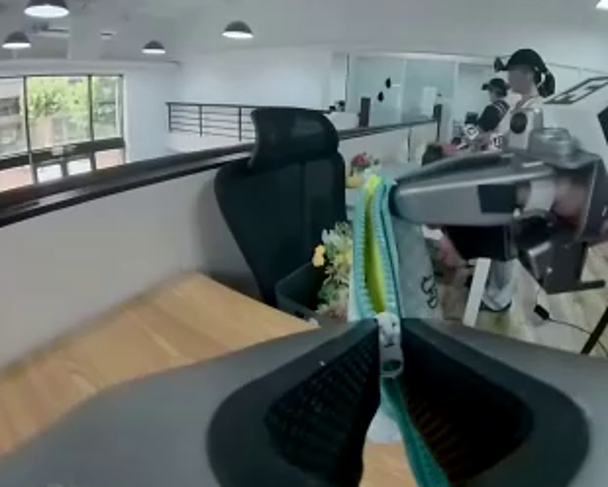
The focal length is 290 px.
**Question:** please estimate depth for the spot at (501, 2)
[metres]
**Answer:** The z-distance from the camera to the spot at (501, 2) is 2.897m.

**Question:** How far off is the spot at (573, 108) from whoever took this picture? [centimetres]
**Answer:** The spot at (573, 108) has a depth from the camera of 11.4cm.

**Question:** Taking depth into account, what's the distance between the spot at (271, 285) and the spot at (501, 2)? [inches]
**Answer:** The real-world distance between the spot at (271, 285) and the spot at (501, 2) is approximately 206.5in.

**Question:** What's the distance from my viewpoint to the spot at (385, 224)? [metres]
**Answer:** The spot at (385, 224) has a depth from the camera of 0.169m.

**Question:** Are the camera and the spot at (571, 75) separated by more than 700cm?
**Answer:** no

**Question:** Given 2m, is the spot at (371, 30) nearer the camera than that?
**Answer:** no

